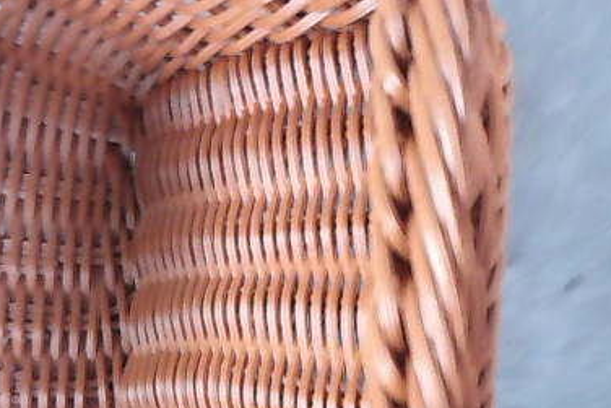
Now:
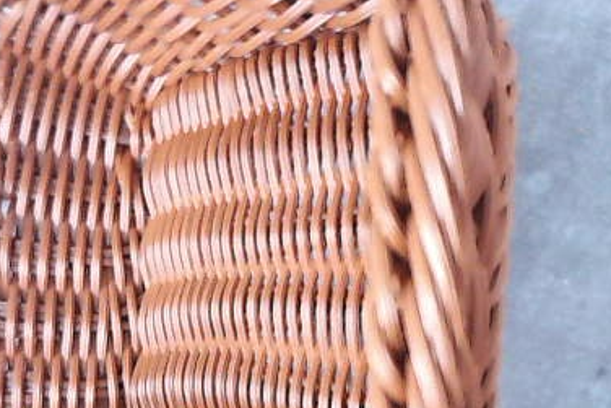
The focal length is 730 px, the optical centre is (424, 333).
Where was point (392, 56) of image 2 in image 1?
moved
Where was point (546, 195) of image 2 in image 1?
hidden
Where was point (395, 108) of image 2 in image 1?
moved
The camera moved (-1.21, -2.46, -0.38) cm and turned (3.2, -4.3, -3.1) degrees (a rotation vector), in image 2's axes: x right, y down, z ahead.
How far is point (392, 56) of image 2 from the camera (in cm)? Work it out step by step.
In image 1: it moved, so can't triangulate
Estimated depth ≈ 10.3 cm
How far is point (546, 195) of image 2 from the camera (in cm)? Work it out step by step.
In image 1: hidden, so can't triangulate
Estimated depth ≈ 29.8 cm
